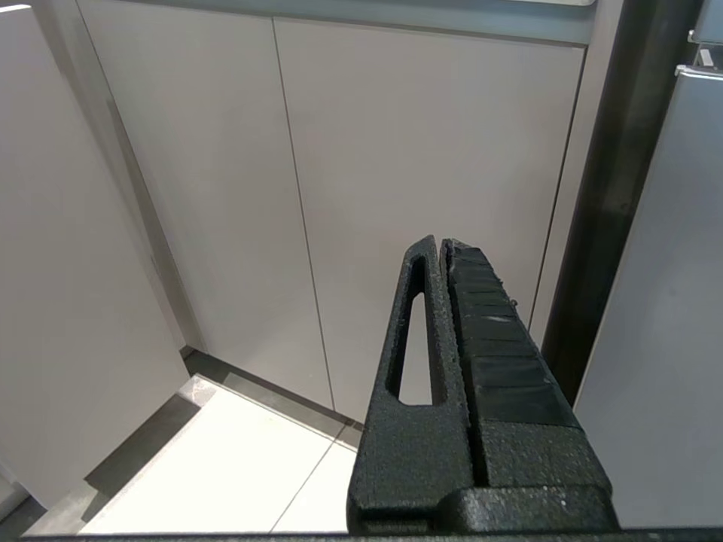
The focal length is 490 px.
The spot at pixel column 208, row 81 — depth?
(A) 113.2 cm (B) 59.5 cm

B

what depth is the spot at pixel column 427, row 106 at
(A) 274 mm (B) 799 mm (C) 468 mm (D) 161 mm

C

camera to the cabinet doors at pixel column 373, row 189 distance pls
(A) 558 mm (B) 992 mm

A

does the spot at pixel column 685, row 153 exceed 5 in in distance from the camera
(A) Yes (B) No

A

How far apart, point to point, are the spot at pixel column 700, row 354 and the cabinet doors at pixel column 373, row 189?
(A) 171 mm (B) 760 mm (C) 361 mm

C

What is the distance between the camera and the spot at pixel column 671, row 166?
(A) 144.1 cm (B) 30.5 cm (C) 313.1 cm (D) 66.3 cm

B

